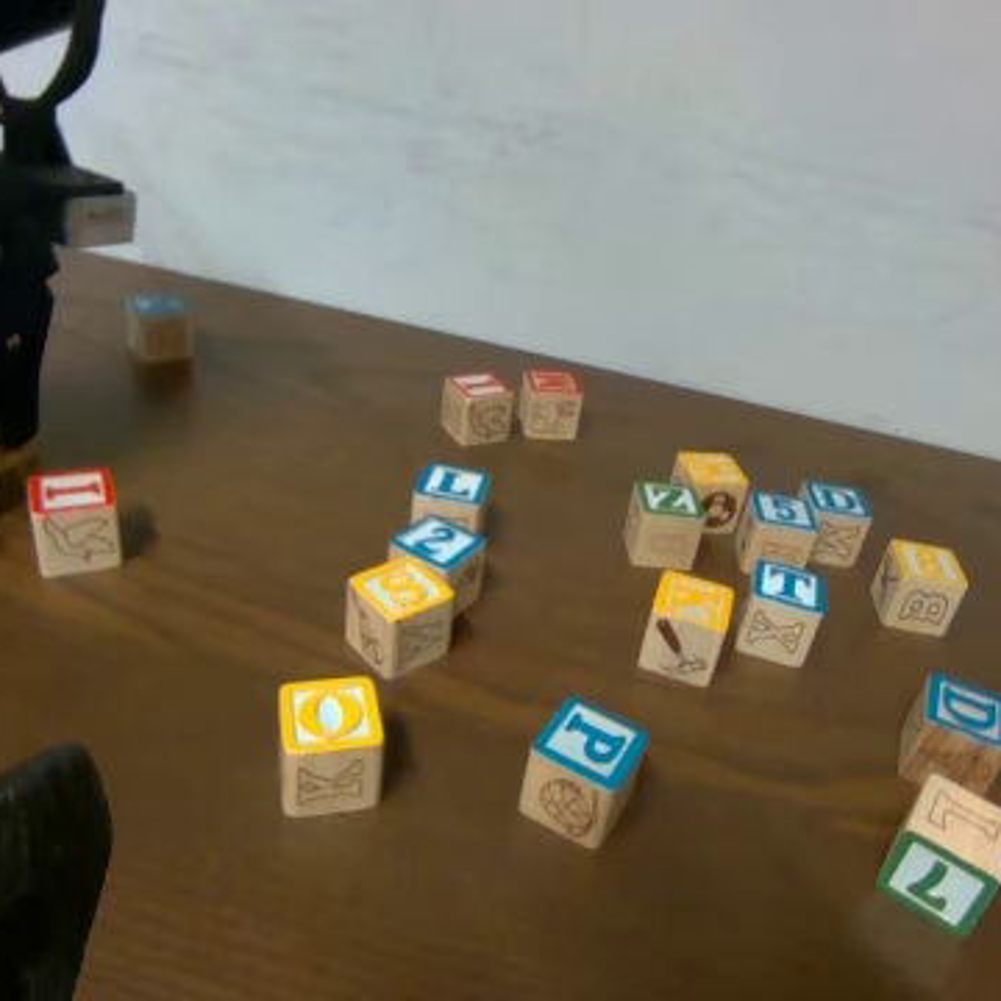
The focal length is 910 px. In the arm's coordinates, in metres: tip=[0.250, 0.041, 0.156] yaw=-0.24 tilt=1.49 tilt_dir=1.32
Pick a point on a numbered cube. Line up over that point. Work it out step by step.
Numbered cube: pixel (582, 763)
Spot straight below the gripper: below the image
Offset right in the image ~ 0.025 m
Offset up in the image ~ 0.137 m
Image right, in the arm's axes = (cos(yaw), sin(yaw)) = (cos(-0.24), sin(-0.24)) = (0.971, -0.238)
Image up, in the arm's axes = (-sin(yaw), cos(yaw)) = (0.238, 0.971)
Move = offset right * image right + offset up * image up = 0.025 * (0.971, -0.238) + 0.137 * (0.238, 0.971) = (0.057, 0.127) m
Target = tip + move = (0.250, 0.041) + (0.057, 0.127) = (0.307, 0.168) m
Distance to move = sqrt(0.057**2 + 0.127**2) = 0.139 m
Lined up to begin with (within 0.02 m)? 0.139 >= 0.02, so no
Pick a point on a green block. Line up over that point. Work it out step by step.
Green block: pixel (930, 877)
Spot straight below the gripper: below the image
Offset right in the image ~ 0.139 m
Offset up in the image ~ 0.125 m
Image right, in the arm's axes = (cos(yaw), sin(yaw)) = (cos(-0.24), sin(-0.24)) = (0.971, -0.238)
Image up, in the arm's axes = (-sin(yaw), cos(yaw)) = (0.238, 0.971)
Move = offset right * image right + offset up * image up = 0.139 * (0.971, -0.238) + 0.125 * (0.238, 0.971) = (0.165, 0.088) m
Target = tip + move = (0.250, 0.041) + (0.165, 0.088) = (0.415, 0.129) m
Distance to move = sqrt(0.165**2 + 0.088**2) = 0.187 m
Lined up to begin with (within 0.02 m)? 0.187 >= 0.02, so no
